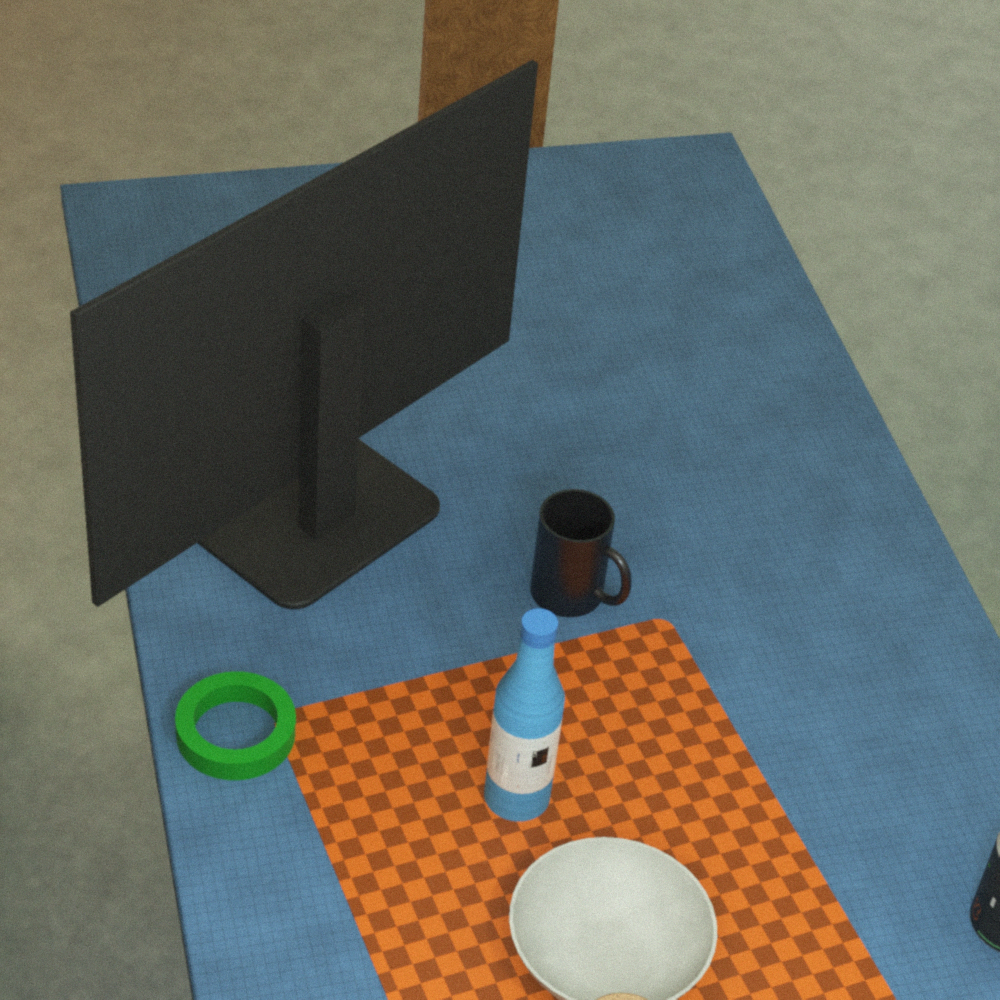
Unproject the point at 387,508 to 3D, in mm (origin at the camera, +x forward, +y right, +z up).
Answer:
(2225, -114, -9)

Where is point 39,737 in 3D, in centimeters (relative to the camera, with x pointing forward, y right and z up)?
(283.0, -59.1, -30.5)

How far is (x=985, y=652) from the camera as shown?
216.1 centimetres

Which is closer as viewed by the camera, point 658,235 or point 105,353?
point 105,353

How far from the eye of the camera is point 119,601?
9.869 feet

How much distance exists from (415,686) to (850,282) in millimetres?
1783

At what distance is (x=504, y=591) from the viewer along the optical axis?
85.41 inches

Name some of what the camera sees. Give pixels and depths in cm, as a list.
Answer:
- monitor (300, 358): 204.4 cm
- bottle (526, 725): 187.4 cm

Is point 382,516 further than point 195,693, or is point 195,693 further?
point 382,516

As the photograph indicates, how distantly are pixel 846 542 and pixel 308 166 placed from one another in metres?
0.83

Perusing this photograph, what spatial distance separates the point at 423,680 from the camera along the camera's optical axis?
6.814 feet

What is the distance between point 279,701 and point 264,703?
2.2cm

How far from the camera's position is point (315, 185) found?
1.92m

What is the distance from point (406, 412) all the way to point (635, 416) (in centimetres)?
24.6

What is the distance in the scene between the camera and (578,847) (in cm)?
189.0

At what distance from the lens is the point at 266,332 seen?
6.497ft

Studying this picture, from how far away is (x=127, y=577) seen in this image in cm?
201.9

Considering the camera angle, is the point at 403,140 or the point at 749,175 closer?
the point at 403,140
